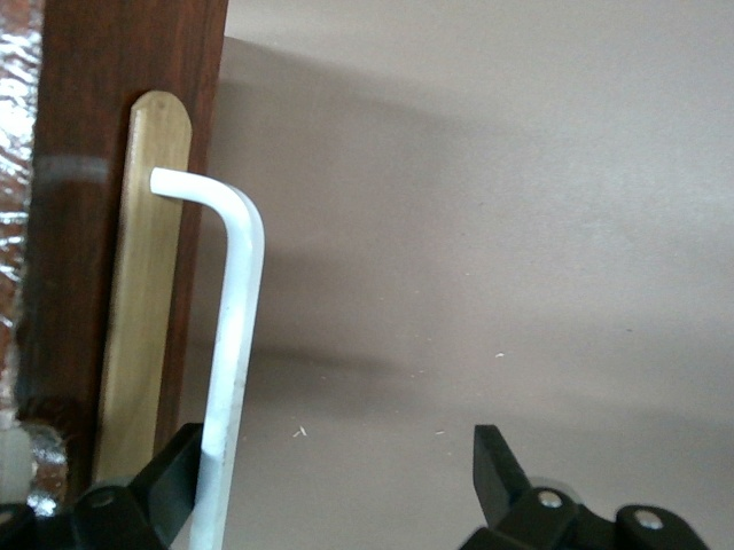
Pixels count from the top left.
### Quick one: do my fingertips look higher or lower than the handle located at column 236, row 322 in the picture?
In the picture, the fingertips appear lower than the handle located at column 236, row 322.

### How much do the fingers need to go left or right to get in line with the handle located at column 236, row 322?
Should be 2.9 cm to the left.

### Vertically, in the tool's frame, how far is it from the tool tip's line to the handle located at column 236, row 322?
The handle located at column 236, row 322 is 5.3 cm up.

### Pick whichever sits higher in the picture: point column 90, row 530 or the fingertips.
In the picture, the fingertips appear higher than point column 90, row 530.

